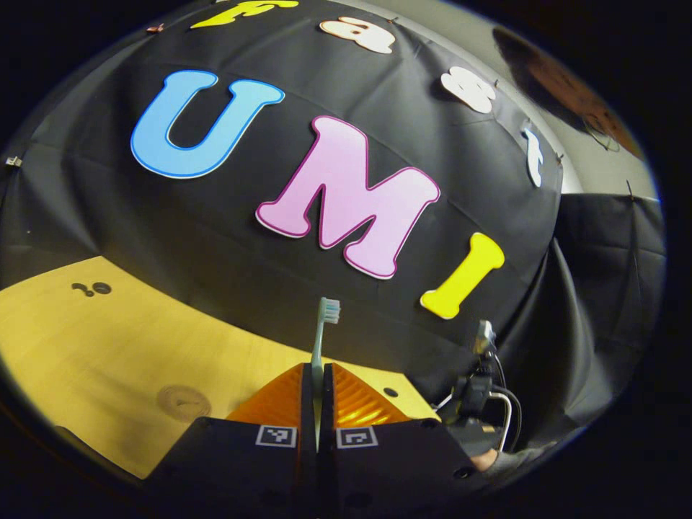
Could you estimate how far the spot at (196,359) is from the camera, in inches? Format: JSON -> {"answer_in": 13.8}
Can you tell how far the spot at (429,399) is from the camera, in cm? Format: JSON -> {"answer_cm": 81.8}
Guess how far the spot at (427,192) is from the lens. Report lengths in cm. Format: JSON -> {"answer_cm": 51.9}
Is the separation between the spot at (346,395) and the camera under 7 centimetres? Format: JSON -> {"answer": false}
